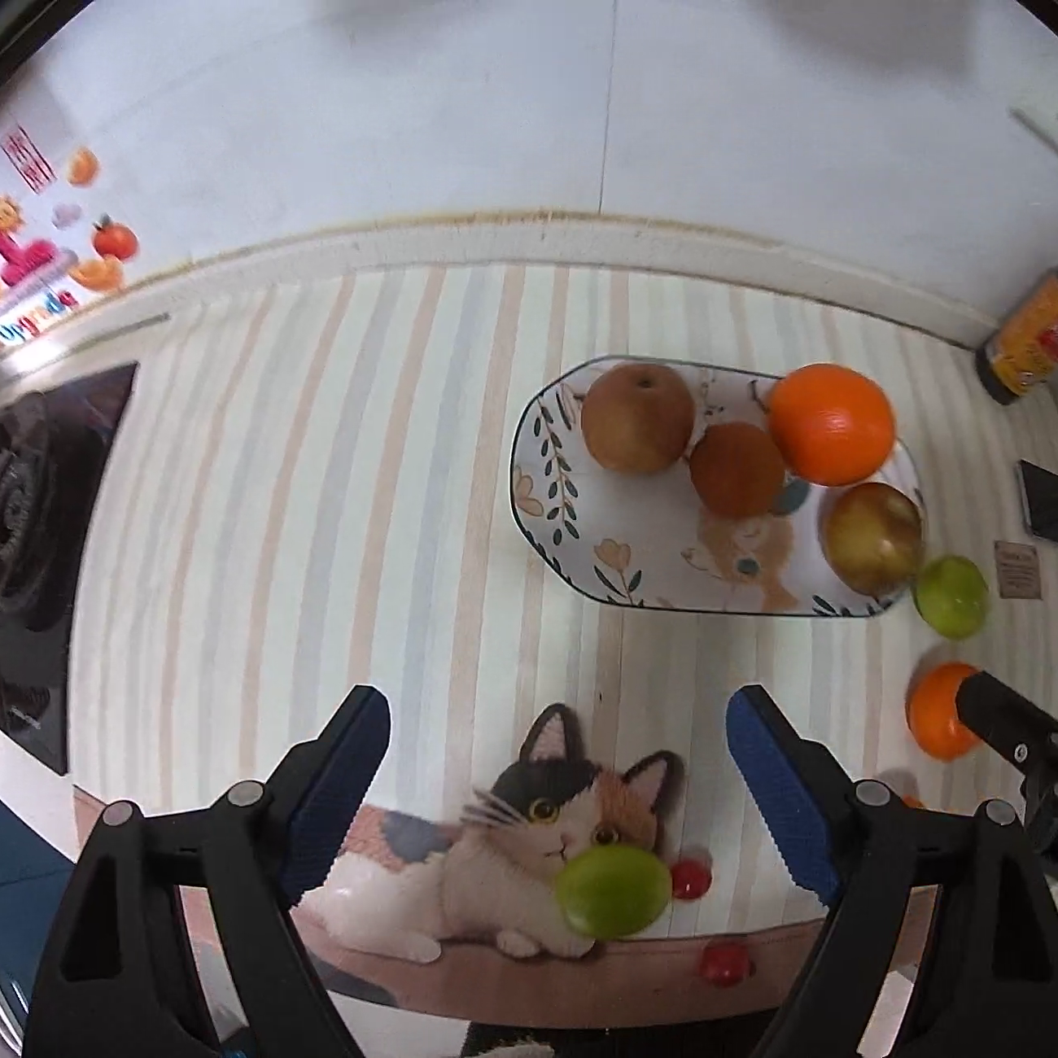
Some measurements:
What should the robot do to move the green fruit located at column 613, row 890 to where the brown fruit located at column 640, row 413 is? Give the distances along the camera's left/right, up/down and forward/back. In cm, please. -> 1.5 cm to the right; 23.8 cm up; 4.1 cm forward
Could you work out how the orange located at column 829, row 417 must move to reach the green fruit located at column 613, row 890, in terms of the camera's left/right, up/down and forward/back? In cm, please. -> 12.3 cm to the left; 24.2 cm down; 3.3 cm back
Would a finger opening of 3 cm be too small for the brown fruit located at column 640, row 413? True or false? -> true
